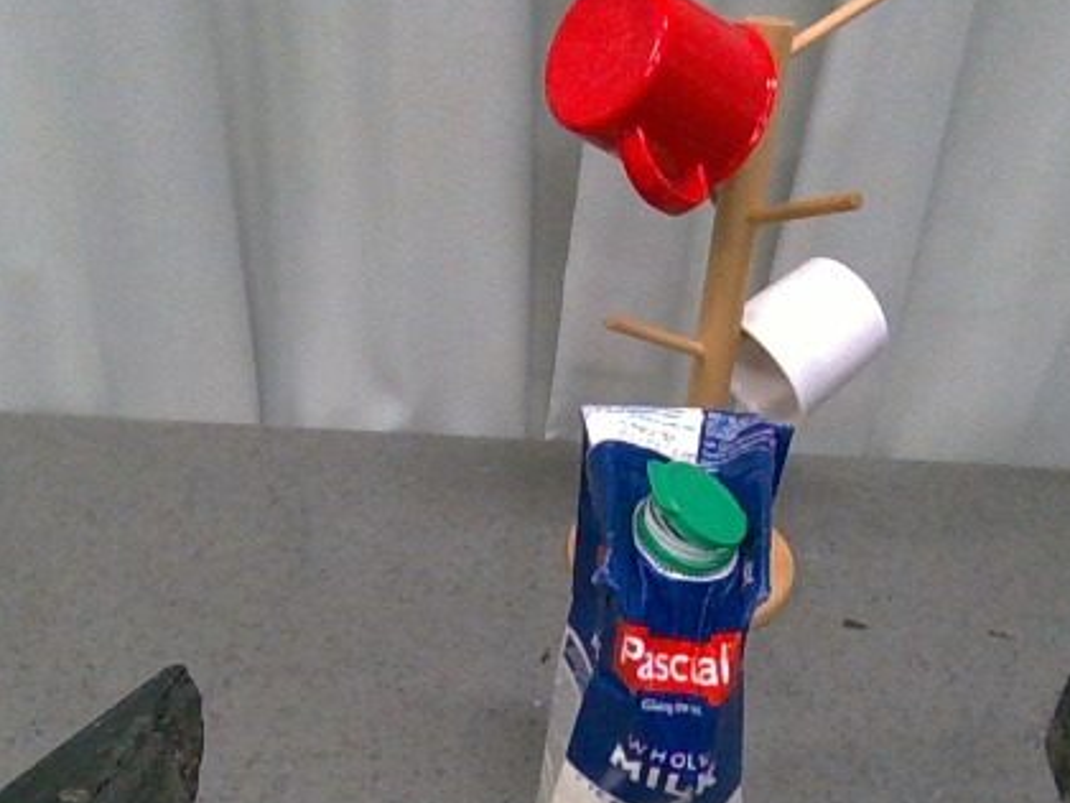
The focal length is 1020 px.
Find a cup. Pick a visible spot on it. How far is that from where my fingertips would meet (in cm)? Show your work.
Where the fingertips would meet: pixel (627, 706), depth ≈ 10.2 cm
Cup: pixel (658, 82), depth ≈ 38.3 cm
Forward = object depth - fingertip depth = 38.3 - 10.2 = 28.1 cm
Right of the fingertips ≈ 4.1 cm
Down from the fingertips ≈ -18.4 cm
Straight-line distance = √(forward² + right² + down²) = √(28.1² + 4.1² + (-18.4)²) = 33.8 cm
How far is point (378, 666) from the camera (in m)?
0.51
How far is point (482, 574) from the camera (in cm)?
58.0
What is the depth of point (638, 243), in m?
0.62
